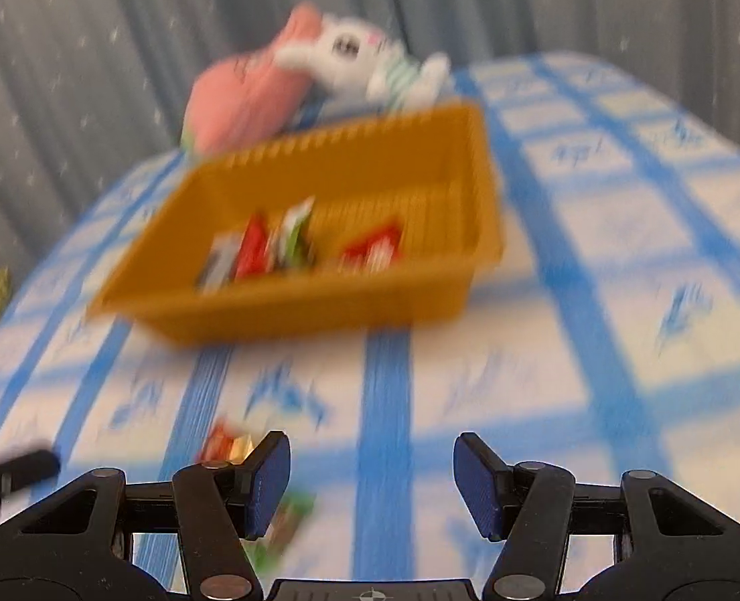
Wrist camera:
**Question:** What's the depth of the point at column 718, row 213 in this frame (cm)?
**Answer:** 30.0 cm

**Question:** Estimate how far from the lens the point at column 668, row 164 is. (Unit: cm)
**Answer:** 36.4 cm

**Question:** The point at column 673, row 290 — depth (cm)?
**Answer:** 26.1 cm

**Question:** the point at column 614, row 86 further from lens than the point at column 201, row 334
**Answer:** yes

**Question:** Quick one: depth of the point at column 199, row 11 (cm)?
**Answer:** 71.1 cm

